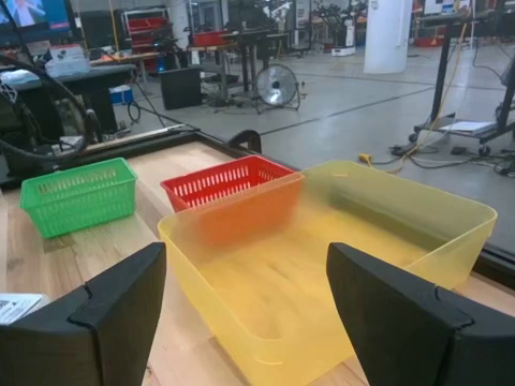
[request] How do I reposition the tool tip sideways and up or down so it's aimed at the yellow plastic bin @ [254, 282] (mm)? Write numbers in words.
[reply] Right by twenty-nine millimetres, down by one hundred forty-seven millimetres
[request] How far away along the pointing direction is the yellow plastic bin @ [254, 282] from the gripper fingertips (mm)? Write numbers in words.
[reply] One hundred ninety-eight millimetres
[request] How much reach is still needed along the approach axis to get level with the green basket @ [74, 198] (mm)? Write numbers in words.
[reply] Three hundred thirty-three millimetres
[request] Is the green basket @ [74, 198] on the gripper's right or left side?
[reply] Left
